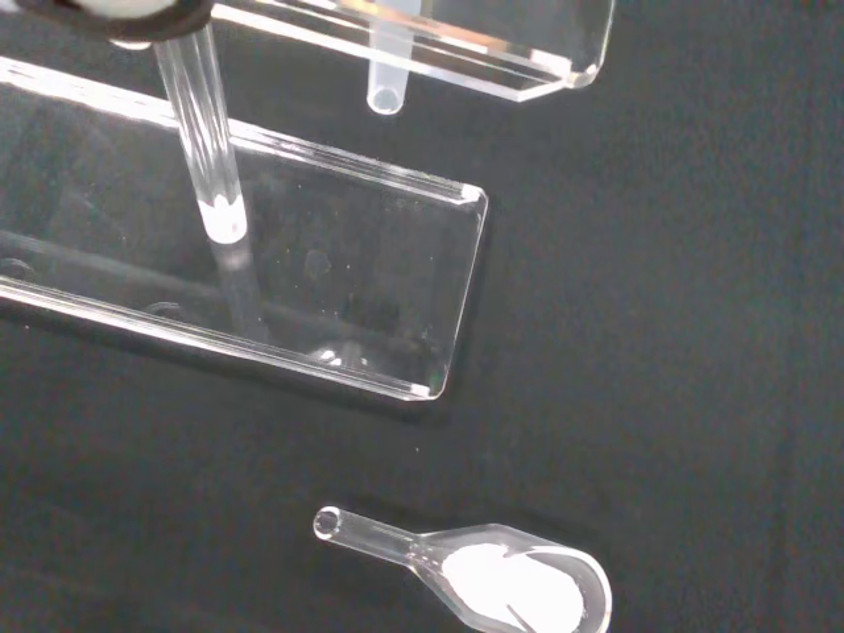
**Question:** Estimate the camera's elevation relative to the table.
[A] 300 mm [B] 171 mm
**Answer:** A

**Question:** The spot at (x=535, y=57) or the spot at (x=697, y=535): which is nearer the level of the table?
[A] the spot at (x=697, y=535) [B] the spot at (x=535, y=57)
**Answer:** A

